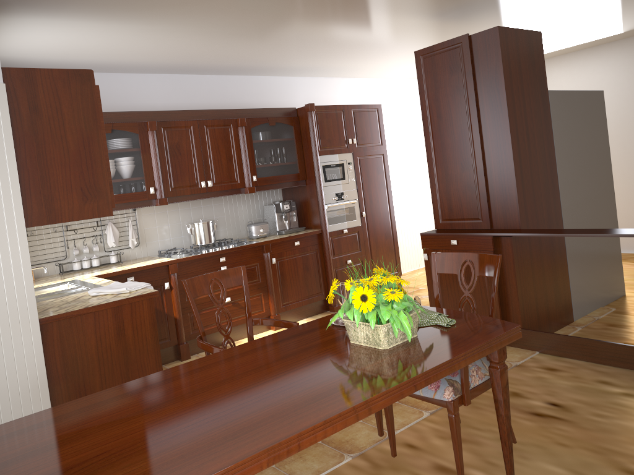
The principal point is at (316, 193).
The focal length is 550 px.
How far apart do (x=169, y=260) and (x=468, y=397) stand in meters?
2.97

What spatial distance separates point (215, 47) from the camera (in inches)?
171

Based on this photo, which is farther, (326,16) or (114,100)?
(114,100)

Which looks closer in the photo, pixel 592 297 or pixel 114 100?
pixel 592 297

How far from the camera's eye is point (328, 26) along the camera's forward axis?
4.15 m

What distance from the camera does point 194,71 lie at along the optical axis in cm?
509

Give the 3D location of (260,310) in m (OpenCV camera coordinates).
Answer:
(-0.50, 1.04, 4.89)

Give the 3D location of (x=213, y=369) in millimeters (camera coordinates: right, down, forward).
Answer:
(-331, 562, 1748)

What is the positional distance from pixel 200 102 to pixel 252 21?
5.49 ft

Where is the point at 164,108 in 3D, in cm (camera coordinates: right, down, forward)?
(-140, -78, 503)

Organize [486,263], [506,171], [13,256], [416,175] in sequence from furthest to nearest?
[416,175] > [506,171] > [13,256] > [486,263]

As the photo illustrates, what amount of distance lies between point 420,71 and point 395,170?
2.74 metres

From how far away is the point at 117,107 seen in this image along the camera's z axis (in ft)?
15.6

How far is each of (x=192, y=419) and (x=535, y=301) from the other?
3.05 meters

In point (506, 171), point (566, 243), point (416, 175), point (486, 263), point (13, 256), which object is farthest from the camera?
point (416, 175)

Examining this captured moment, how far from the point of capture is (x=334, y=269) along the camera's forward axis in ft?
17.8

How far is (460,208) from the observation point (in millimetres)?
4091

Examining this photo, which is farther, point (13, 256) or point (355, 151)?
point (355, 151)

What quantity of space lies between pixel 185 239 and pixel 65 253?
3.44 ft

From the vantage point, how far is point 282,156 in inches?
207

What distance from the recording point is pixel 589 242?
434cm

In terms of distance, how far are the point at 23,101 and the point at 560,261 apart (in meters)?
3.64

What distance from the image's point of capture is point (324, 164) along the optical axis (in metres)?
5.43
